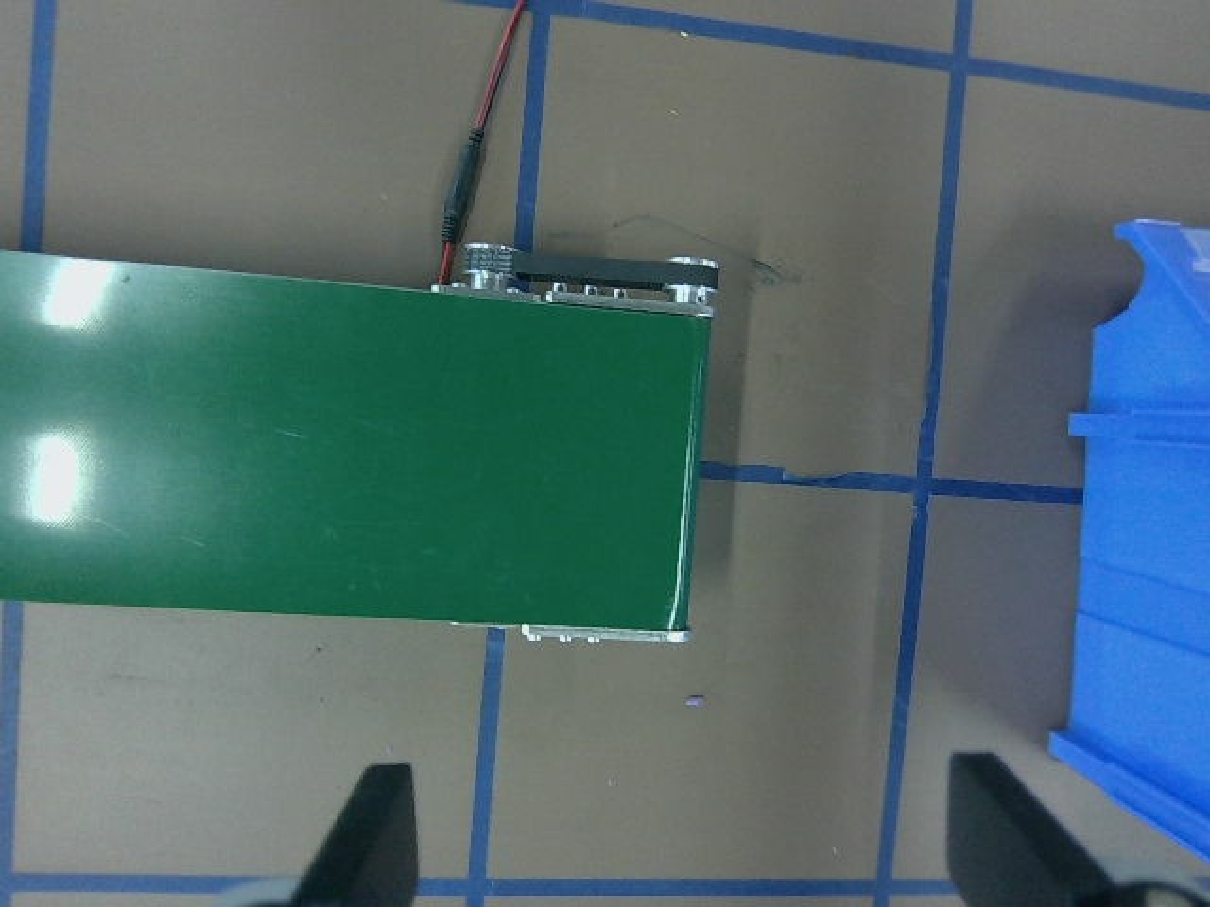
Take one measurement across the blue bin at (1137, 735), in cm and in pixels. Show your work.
Physical size ≈ 30.9 cm
Opposite edges: (1130, 223), (1130, 809)
Size in the image = 809 − 223 = 586 px
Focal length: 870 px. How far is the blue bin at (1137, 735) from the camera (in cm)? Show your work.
Depth = focal length × physical size ÷ size in the image = 870 × 30.9 ÷ 586 = 45.9 cm
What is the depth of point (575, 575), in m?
0.406
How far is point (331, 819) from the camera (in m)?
0.466
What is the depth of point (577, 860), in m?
0.486
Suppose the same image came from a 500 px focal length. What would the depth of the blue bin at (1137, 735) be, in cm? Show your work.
Depth = focal length × physical size ÷ size in the image = 500 × 30.9 ÷ 586 = 26.4 cm
